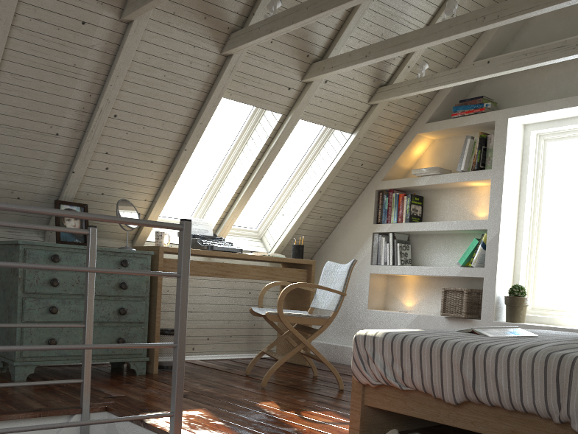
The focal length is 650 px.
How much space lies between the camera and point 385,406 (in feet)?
8.17

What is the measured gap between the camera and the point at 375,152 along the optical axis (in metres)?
4.98

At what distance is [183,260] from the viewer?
7.56 feet

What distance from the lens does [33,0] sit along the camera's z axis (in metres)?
3.19

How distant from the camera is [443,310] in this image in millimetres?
4462

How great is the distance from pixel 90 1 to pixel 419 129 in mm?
2501

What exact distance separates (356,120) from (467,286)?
1.41 metres

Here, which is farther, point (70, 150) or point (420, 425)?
point (70, 150)

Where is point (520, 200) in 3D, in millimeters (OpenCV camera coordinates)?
(1556, -112, 4395)

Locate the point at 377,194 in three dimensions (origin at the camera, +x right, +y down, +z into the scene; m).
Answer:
(0.70, -0.17, 5.17)

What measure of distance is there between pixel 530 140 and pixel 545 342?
2.51 meters

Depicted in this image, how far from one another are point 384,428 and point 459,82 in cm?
225

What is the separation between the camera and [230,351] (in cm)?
503

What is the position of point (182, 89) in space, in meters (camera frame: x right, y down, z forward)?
(-0.61, -0.72, 3.87)

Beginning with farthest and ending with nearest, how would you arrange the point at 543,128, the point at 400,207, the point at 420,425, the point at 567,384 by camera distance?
1. the point at 400,207
2. the point at 543,128
3. the point at 420,425
4. the point at 567,384

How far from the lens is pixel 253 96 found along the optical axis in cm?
412

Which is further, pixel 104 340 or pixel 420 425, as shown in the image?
pixel 104 340

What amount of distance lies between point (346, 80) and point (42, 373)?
103 inches

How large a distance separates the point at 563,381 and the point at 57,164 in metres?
3.04

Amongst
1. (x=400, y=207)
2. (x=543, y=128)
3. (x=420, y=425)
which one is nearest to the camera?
(x=420, y=425)

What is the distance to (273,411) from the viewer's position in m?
3.01

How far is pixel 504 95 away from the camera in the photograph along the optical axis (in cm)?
460

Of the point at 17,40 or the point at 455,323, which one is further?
the point at 455,323
